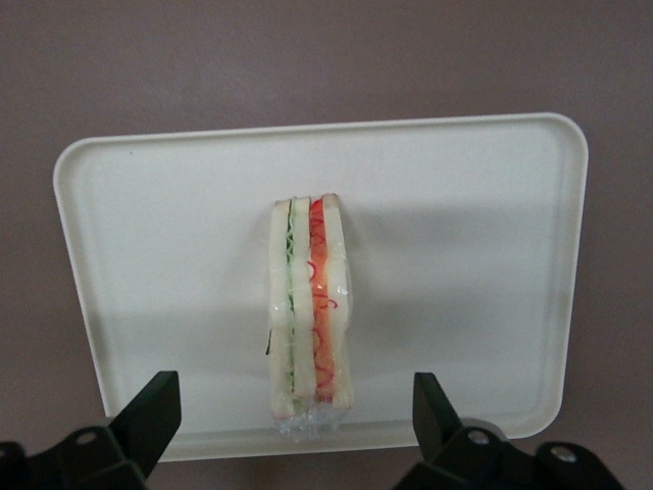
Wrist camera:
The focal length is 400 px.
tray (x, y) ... 459,265
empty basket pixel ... Not in this picture.
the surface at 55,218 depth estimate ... 0.29 m.
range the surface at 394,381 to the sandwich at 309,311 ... 0.14 m.
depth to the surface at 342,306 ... 0.24 m.
